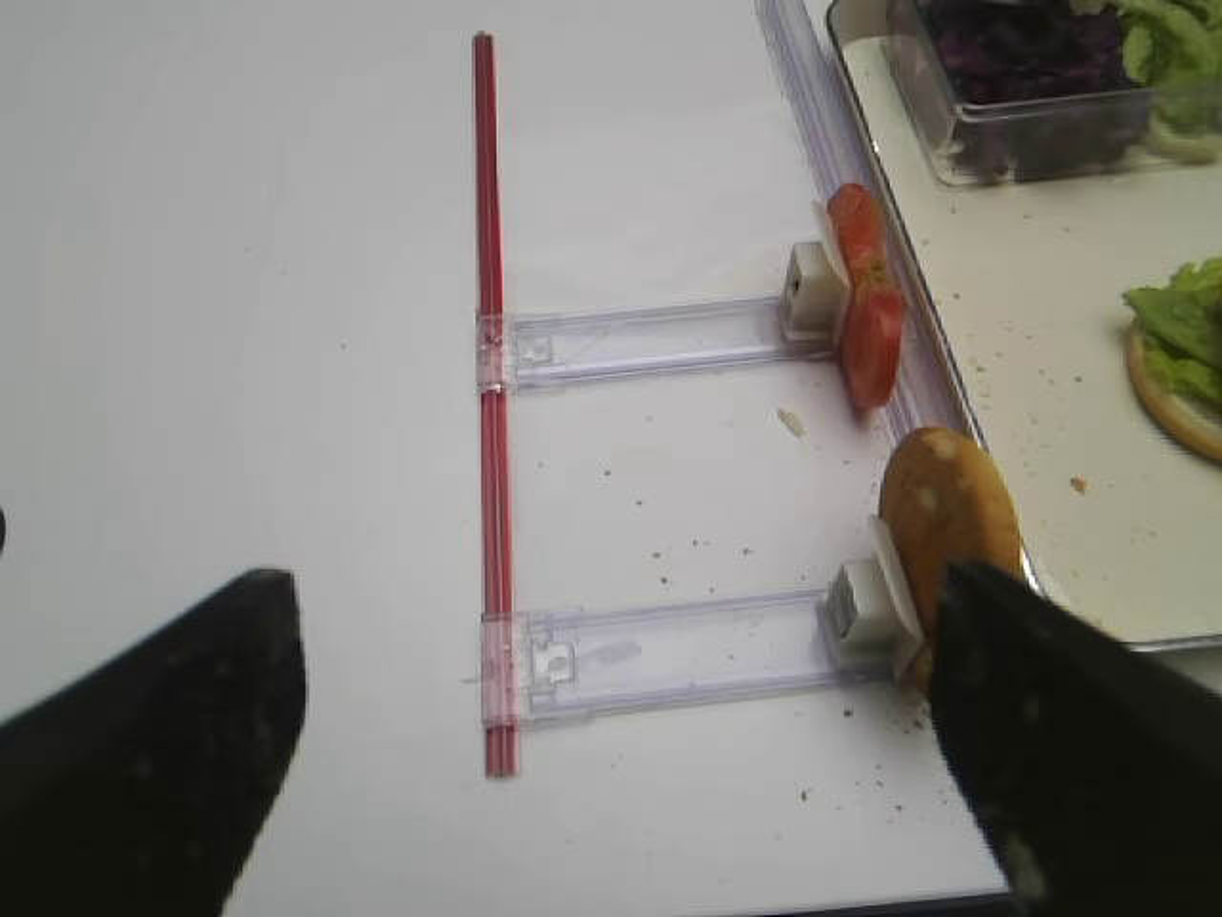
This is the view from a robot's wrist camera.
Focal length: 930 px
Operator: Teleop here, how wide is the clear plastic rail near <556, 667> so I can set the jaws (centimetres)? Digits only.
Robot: 3.6
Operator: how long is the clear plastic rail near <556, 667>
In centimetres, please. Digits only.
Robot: 12.4
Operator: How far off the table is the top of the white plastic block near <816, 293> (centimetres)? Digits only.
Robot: 5.0
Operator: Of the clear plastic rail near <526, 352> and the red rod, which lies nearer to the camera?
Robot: red rod
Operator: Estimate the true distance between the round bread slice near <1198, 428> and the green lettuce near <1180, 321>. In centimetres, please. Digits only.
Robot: 4.6
